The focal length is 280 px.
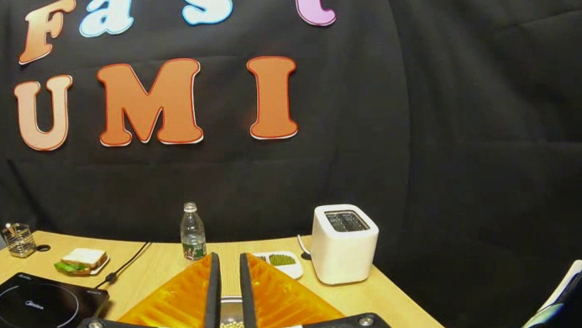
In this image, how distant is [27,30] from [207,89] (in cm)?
79.3

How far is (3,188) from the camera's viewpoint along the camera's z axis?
575 mm

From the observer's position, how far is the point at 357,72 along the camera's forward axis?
89.1 centimetres

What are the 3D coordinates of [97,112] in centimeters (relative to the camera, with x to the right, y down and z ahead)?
(-61.3, -18.0, 68.8)

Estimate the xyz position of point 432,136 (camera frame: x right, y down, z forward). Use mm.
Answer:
(520, -93, 879)

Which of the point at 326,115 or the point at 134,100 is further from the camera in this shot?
the point at 326,115

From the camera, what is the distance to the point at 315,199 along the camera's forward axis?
35.90 inches

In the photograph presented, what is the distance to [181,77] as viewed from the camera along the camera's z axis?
2.426ft

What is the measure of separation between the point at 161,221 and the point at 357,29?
1.05 m

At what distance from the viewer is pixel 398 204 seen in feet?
3.17

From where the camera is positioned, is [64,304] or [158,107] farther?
[158,107]

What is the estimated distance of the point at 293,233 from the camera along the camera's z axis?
0.92 m

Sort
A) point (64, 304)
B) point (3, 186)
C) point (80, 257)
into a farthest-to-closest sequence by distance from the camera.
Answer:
point (3, 186), point (80, 257), point (64, 304)

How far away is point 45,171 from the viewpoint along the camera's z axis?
661 mm

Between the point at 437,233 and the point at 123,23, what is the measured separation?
1.38 m

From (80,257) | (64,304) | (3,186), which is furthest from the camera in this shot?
(3,186)

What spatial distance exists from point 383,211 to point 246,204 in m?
0.51

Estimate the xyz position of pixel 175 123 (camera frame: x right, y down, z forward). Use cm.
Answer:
(-35.0, -13.9, 75.7)

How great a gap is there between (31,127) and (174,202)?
62.5cm

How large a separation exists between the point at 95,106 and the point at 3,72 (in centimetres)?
47.3

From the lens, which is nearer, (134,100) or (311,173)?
(134,100)

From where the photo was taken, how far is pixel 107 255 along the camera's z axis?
599 mm

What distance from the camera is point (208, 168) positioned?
0.81 meters
